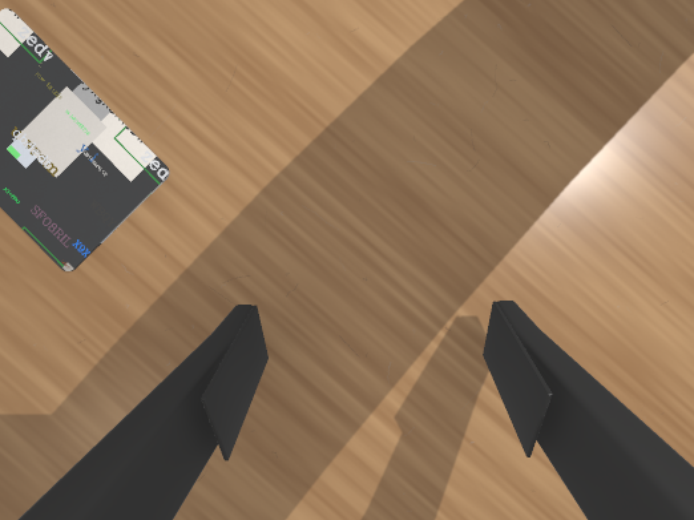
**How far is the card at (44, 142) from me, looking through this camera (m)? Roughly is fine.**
0.14m

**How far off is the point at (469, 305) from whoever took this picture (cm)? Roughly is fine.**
12cm

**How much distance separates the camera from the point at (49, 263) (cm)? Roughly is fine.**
13cm

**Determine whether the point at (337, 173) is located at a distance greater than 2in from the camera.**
yes

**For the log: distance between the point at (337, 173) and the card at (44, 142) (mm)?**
108mm

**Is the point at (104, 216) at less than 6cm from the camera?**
no

